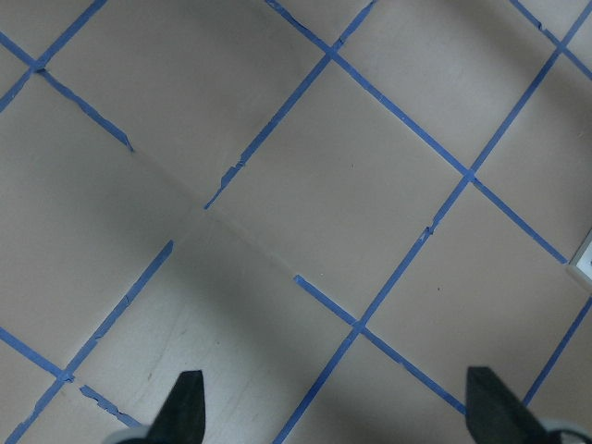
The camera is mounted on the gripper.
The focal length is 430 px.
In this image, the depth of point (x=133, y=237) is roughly 48 cm.
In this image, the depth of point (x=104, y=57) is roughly 49 cm.
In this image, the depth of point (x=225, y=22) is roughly 51 cm.
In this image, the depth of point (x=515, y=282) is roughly 57 cm.
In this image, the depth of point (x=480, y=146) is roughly 57 cm.
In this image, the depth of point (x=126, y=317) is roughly 48 cm.
